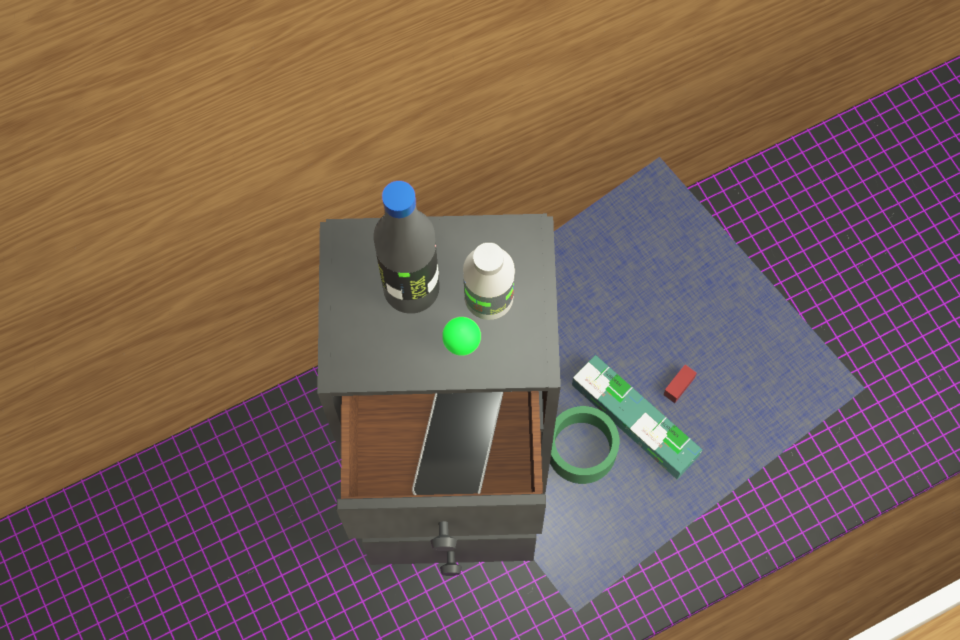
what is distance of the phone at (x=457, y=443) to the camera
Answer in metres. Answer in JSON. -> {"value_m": 1.7}
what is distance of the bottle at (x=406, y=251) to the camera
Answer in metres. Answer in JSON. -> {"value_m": 1.4}
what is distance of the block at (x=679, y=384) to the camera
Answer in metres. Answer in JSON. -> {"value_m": 2.0}
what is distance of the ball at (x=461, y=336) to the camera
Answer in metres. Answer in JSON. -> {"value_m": 1.5}
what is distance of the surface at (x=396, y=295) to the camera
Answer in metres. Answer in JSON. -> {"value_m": 1.5}
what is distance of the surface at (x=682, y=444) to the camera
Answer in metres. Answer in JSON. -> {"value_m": 2.0}
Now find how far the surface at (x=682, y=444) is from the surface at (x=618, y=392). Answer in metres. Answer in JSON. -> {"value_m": 0.1}
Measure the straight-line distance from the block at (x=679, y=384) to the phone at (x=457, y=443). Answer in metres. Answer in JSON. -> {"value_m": 0.5}
